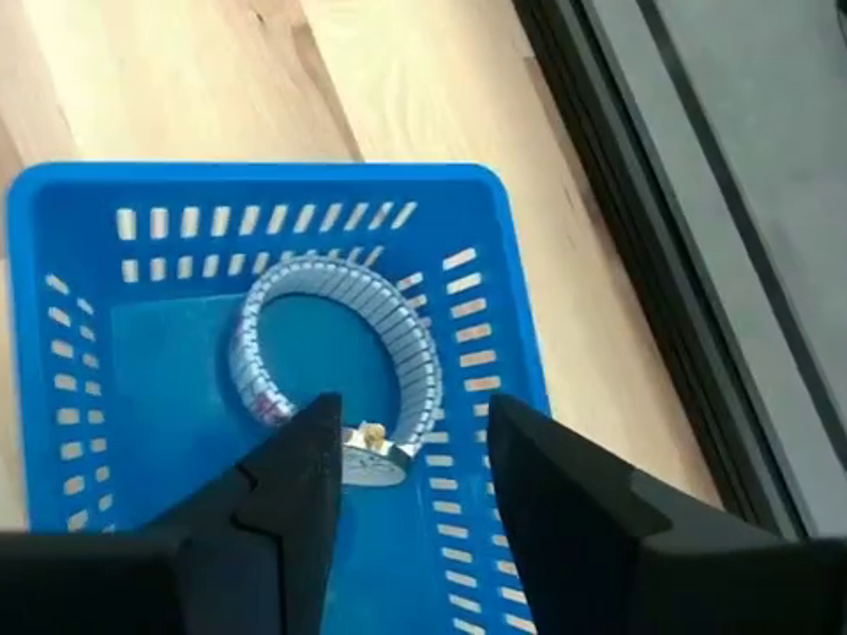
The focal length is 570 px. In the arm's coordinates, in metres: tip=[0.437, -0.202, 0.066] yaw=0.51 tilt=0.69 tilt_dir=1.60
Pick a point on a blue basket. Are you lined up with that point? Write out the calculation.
Blue basket: pixel (143, 239)
Where the gripper would land, going straight down: (357, 429)
Error right in the image ≈ -0.053 m
Error up in the image ≈ 0.045 m
Image right, in the arm's axes = (cos(yaw), sin(yaw)) = (cos(0.51), sin(0.51)) = (0.873, 0.488)
Image up, in the arm's axes = (-sin(yaw), cos(yaw)) = (-0.488, 0.873)
Move = error right · image right + error up · image up = -0.053 · (0.873, 0.488) + 0.045 · (-0.488, 0.873) = (-0.068, 0.013) m
Goal = tip + move = (0.437, -0.202) + (-0.068, 0.013) = (0.369, -0.189) m
Length of the move = √((-0.068)² + 0.013²) = 0.069 m
Lined up (within 0.02 m)? 0.069 ≥ 0.02, so no
